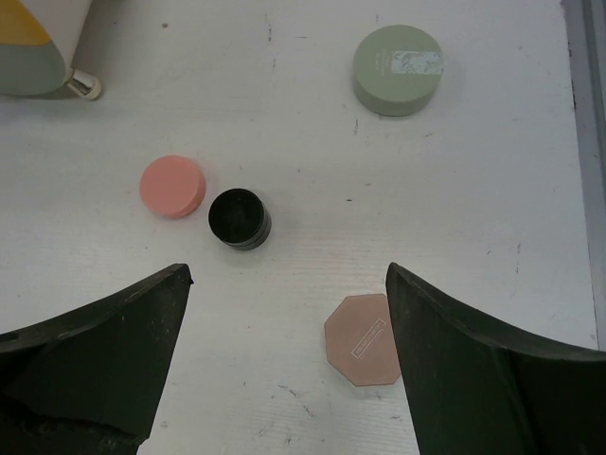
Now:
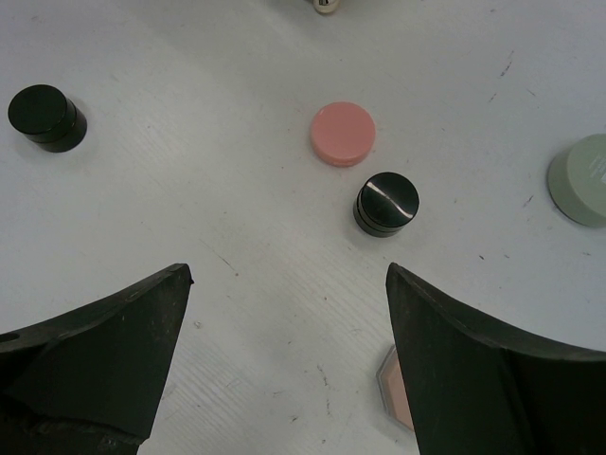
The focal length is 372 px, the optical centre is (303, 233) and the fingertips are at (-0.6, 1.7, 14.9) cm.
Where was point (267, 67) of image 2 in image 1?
[81, 175]
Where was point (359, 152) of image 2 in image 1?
[194, 190]
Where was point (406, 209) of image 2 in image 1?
[254, 212]
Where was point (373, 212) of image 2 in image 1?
[230, 235]
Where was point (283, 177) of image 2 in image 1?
[152, 255]
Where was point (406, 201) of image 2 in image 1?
[250, 206]
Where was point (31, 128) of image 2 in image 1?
out of view
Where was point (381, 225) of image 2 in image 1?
[246, 239]
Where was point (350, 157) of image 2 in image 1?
[191, 200]
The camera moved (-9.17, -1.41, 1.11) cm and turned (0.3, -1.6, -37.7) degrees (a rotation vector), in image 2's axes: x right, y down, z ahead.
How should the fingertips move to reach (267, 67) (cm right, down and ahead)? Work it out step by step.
In image 1: (81, 175)
Lens distortion: small
Without the rotation = (81, 175) rotated by (-0.3, 1.6, 37.7) degrees = (174, 59)
Parallax in x = 174 − 267 = -93 px
Pixels from centre = 174 − 303 = -129 px
Depth = (focal length × move right − pixels from centre × move ahead) ÷ parallax = (372 × (-9.17) − (-129) × 1.11) ÷ (-93) = (-3411.24 − (-143.19)) ÷ (-93) = -3268.05 ÷ (-93) = 35.1 cm
Right of the camera = (x − centre x) × depth ÷ focal length = (267 − 303) × 35.1 ÷ 372 = -3.4 cm
Down from the camera = (y − centre y) × depth ÷ focal length = (67 − 233) × 35.1 ÷ 372 = -15.7 cm
From the fingertips = (right, down, depth) − fingertips = (-3.4, -15.7, 35.1) − (-0.6, 1.7, 14.9) = (-2.8, -17.4, 20.2) cm
Would closing now pinch that exact spot? no
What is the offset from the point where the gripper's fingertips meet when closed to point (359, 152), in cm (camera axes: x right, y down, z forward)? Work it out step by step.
In image 1: (194, 190)
Lens distortion: small
Without the rotation = (194, 190) rotated by (-0.3, 1.6, 37.7) degrees = (252, 138)
Parallax in x = 252 − 359 = -107 px
Pixels from centre = 252 − 303 = -51 px
Depth = (focal length × move right − pixels from centre × move ahead) ÷ parallax = (372 × (-9.17) − (-51) × 1.11) ÷ (-107) = (-3411.24 − (-56.61)) ÷ (-107) = -3354.63 ÷ (-107) = 31.4 cm
Right of the camera = (x − centre x) × depth ÷ focal length = (359 − 303) × 31.4 ÷ 372 = 4.7 cm
Down from the camera = (y − centre y) × depth ÷ focal length = (152 − 233) × 31.4 ÷ 372 = -6.8 cm
From the fingertips = (right, down, depth) − fingertips = (4.7, -6.8, 31.4) − (-0.6, 1.7, 14.9) = (5.3, -8.5, 16.5) cm
Would closing now pinch that exact spot? no
